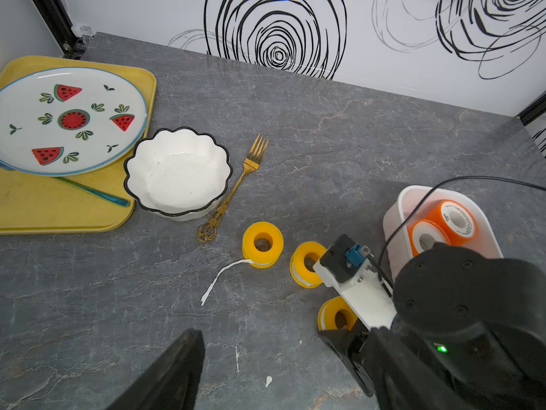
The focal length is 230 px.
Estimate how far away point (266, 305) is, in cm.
30.9
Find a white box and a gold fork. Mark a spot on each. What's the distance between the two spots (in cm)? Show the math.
White box: at (402, 199), depth ≈ 37.0 cm
Gold fork: at (240, 181), depth ≈ 38.5 cm
Offset in the image plane ≈ 26.6 cm
Depth offset = 38.5 − 37.0 = 1.5 cm
Distance = √(offset in the image plane² + depth offset²) = √(26.6² + 1.5²) = 26.6 cm
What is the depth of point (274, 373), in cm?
27.8
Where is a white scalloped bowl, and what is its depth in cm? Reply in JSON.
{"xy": [177, 173], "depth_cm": 35.7}
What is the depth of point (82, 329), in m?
0.26
